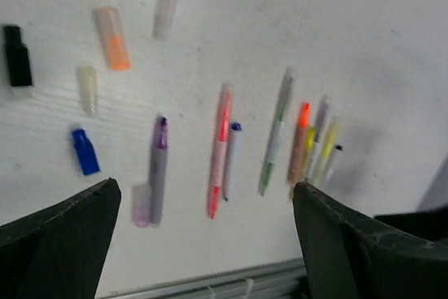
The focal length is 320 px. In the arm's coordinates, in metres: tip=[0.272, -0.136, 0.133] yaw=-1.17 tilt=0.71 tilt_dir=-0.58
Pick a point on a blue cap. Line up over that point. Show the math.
Blue cap: pixel (86, 151)
Where the gripper would land: (116, 110)
Offset right in the image: about -0.029 m
Offset up in the image: about -0.022 m
Image right, in the arm's axes = (cos(yaw), sin(yaw)) = (cos(-1.17), sin(-1.17)) = (0.390, -0.921)
Image up, in the arm's axes = (-sin(yaw), cos(yaw)) = (0.921, 0.390)
Move = offset right * image right + offset up * image up = -0.029 * (0.390, -0.921) + (-0.022) * (0.921, 0.390) = (-0.032, 0.018) m
Goal = tip + move = (0.272, -0.136) + (-0.032, 0.018) = (0.240, -0.118) m
Distance to move = sqrt((-0.032)^2 + 0.018^2) = 0.037 m
Lined up before the move (within 0.02 m)? 0.037 >= 0.02, so no
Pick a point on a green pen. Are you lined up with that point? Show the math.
Green pen: pixel (276, 133)
Where the gripper would land: (116, 110)
Offset right in the image: about 0.157 m
Offset up in the image: about -0.059 m
Image right, in the arm's axes = (cos(yaw), sin(yaw)) = (cos(-1.17), sin(-1.17)) = (0.390, -0.921)
Image up, in the arm's axes = (-sin(yaw), cos(yaw)) = (0.921, 0.390)
Move = offset right * image right + offset up * image up = 0.157 * (0.390, -0.921) + (-0.059) * (0.921, 0.390) = (0.007, -0.168) m
Goal = tip + move = (0.272, -0.136) + (0.007, -0.168) = (0.279, -0.304) m
Distance to move = sqrt(0.007^2 + (-0.168)^2) = 0.168 m
Lined up (within 0.02 m)? 0.168 >= 0.02, so no
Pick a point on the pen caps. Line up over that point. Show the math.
Pen caps: pixel (86, 89)
Where the gripper would land: (116, 110)
Offset right in the image: about -0.018 m
Offset up in the image: about 0.019 m
Image right, in the arm's axes = (cos(yaw), sin(yaw)) = (cos(-1.17), sin(-1.17)) = (0.390, -0.921)
Image up, in the arm's axes = (-sin(yaw), cos(yaw)) = (0.921, 0.390)
Move = offset right * image right + offset up * image up = -0.018 * (0.390, -0.921) + 0.019 * (0.921, 0.390) = (0.010, 0.024) m
Goal = tip + move = (0.272, -0.136) + (0.010, 0.024) = (0.282, -0.112) m
Distance to move = sqrt(0.010^2 + 0.024^2) = 0.026 m
Lined up before the move (within 0.02 m)? 0.026 >= 0.02, so no
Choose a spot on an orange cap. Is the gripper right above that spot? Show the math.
Orange cap: pixel (112, 37)
Where the gripper would land: (116, 110)
Offset right in the image: about 0.003 m
Offset up in the image: about 0.052 m
Image right, in the arm's axes = (cos(yaw), sin(yaw)) = (cos(-1.17), sin(-1.17)) = (0.390, -0.921)
Image up, in the arm's axes = (-sin(yaw), cos(yaw)) = (0.921, 0.390)
Move = offset right * image right + offset up * image up = 0.003 * (0.390, -0.921) + 0.052 * (0.921, 0.390) = (0.049, 0.018) m
Goal = tip + move = (0.272, -0.136) + (0.049, 0.018) = (0.321, -0.118) m
Distance to move = sqrt(0.049^2 + 0.018^2) = 0.052 m
Lined up (within 0.02 m)? 0.052 >= 0.02, so no
